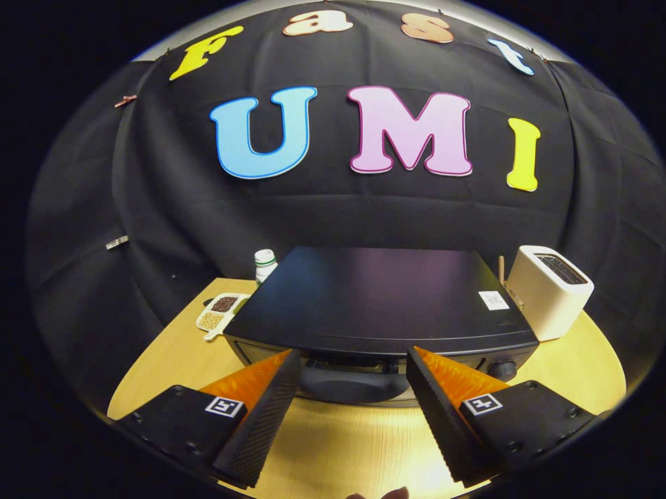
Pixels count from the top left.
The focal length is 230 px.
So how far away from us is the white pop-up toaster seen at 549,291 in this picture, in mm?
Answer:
It's 278 millimetres away.
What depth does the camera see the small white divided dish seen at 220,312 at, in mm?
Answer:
Roughly 494 millimetres.
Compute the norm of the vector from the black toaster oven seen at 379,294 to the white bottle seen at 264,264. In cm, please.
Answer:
roughly 23.4 centimetres
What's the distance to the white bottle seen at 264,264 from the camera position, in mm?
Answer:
398 millimetres from the camera.
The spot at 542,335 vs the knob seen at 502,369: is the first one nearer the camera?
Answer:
No
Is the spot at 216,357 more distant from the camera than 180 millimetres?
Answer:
Yes
